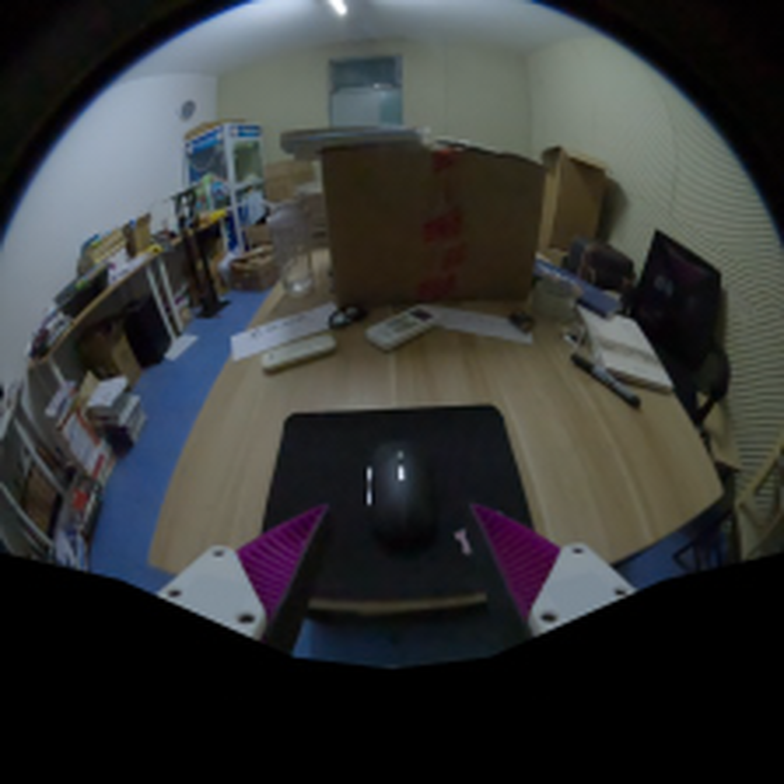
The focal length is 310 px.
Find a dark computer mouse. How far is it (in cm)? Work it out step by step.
Location: (400, 495)
Endpoints: (369, 495), (432, 495)
Apparent size = 432 - 369 = 63 px
Real size ~ 5.4 cm
Distance from the camera = focal length * real size / apparent size = 310 * 5.4 / 63 = 26.6 cm
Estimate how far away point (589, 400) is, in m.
0.375
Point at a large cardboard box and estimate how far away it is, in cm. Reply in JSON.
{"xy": [407, 225], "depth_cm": 46.4}
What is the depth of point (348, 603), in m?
0.206
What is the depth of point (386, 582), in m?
0.220
